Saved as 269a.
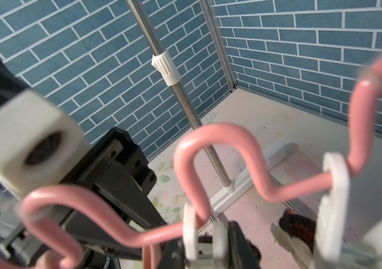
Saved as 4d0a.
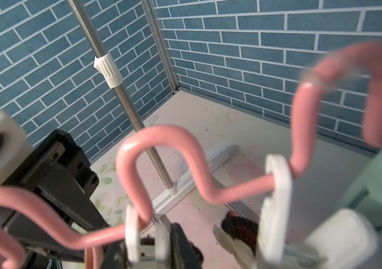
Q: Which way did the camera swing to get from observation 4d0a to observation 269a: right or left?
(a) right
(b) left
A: b
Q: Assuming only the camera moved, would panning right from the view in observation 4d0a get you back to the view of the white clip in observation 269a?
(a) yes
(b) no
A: b
